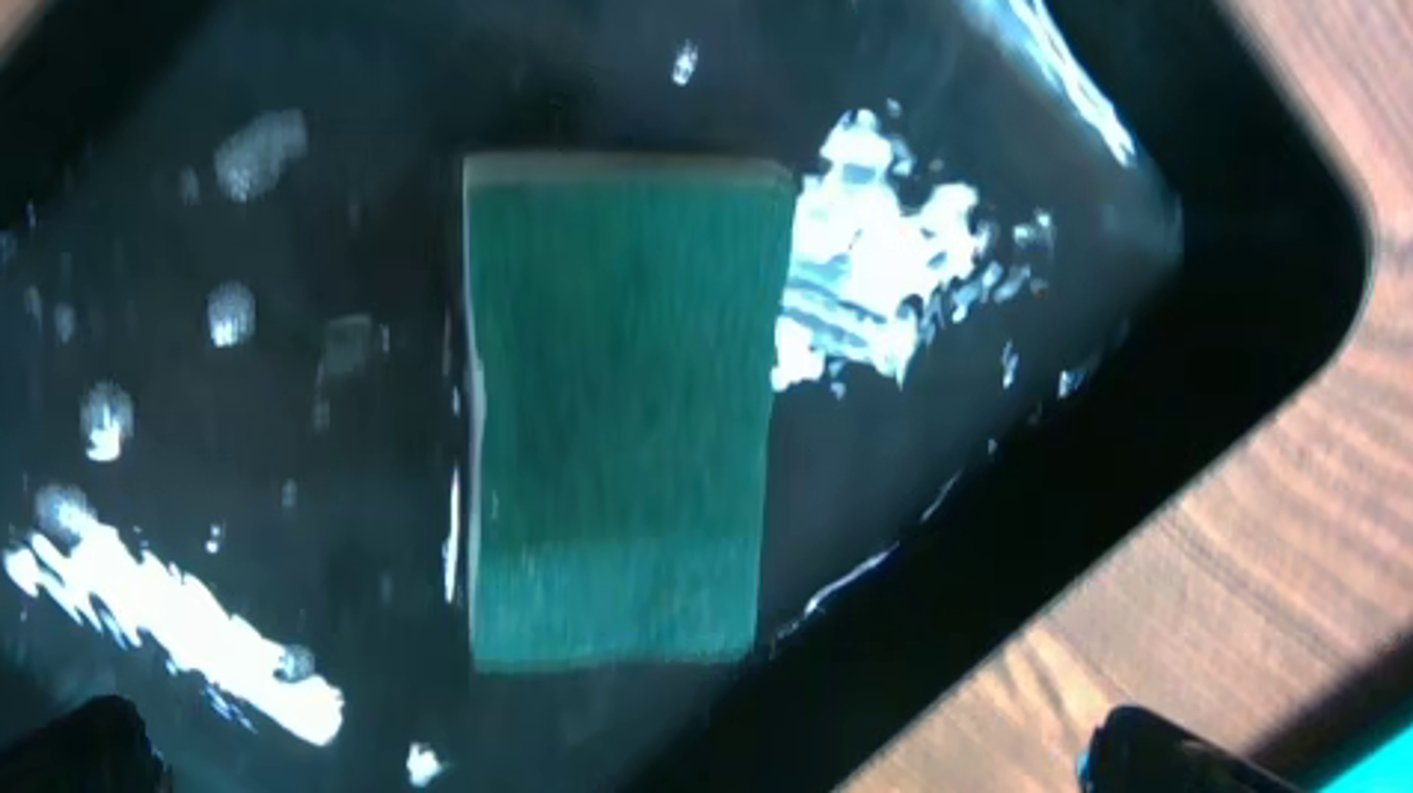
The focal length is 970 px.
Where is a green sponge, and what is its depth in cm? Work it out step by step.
Position in the image: (621, 408)
Edge pixels: (627, 155), (627, 660)
Size in the image = 660 - 155 = 505 px
Physical size ≈ 9.3 cm
Distance = focal length × physical size / size in the image = 970 × 9.3 / 505 = 17.9 cm
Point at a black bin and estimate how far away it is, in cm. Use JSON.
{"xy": [1212, 346], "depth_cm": 18.7}
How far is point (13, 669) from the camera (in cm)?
20.2
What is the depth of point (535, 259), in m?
0.157
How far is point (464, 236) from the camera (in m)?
0.157
